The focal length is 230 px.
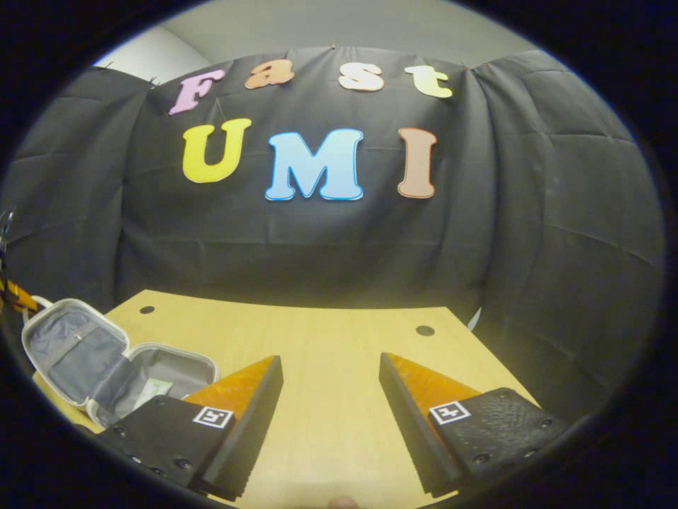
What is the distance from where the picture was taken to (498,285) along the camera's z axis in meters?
0.668

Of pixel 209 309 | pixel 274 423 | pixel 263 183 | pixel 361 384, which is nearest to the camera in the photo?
pixel 274 423

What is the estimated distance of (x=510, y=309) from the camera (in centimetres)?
59.6

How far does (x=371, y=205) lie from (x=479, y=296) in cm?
62.3

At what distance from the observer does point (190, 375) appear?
0.984 feet

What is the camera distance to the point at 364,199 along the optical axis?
724 mm

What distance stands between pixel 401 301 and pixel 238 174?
0.808 m

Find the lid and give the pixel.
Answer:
[70, 346]

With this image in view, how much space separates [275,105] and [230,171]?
0.339 metres

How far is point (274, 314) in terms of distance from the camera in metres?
0.602

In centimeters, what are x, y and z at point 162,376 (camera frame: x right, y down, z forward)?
(-35.2, 27.6, 27.3)

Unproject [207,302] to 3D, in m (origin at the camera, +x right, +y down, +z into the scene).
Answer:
(-0.420, 0.173, 0.609)

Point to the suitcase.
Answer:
[109, 364]

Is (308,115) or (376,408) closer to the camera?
(376,408)

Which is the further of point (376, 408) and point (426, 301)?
point (426, 301)

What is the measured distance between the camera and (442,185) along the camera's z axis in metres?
0.714

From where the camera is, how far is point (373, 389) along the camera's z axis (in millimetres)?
358

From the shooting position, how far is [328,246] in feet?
2.493

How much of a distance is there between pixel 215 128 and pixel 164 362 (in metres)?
0.909
